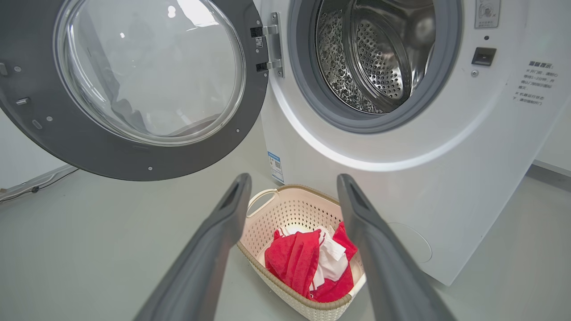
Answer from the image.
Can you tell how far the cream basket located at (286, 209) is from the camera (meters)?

It's roughly 0.580 m from the lens.

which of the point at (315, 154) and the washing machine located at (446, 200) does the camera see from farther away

It's the point at (315, 154).

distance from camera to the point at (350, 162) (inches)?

The point at (350, 162) sits about 18.8 in away.

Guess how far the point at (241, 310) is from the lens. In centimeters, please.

I'd say 44.9 cm.

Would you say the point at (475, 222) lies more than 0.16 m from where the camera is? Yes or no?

yes

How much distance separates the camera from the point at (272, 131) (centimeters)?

Looks like 63.6 cm.

